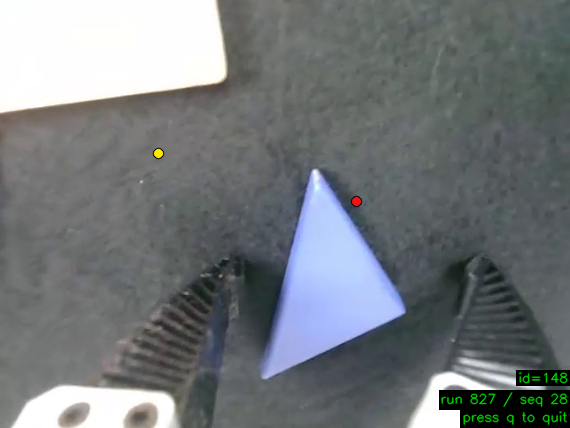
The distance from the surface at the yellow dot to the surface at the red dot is 5.2 cm.
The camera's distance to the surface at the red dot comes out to 10.7 cm.
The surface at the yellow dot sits 10.0 cm from the camera.
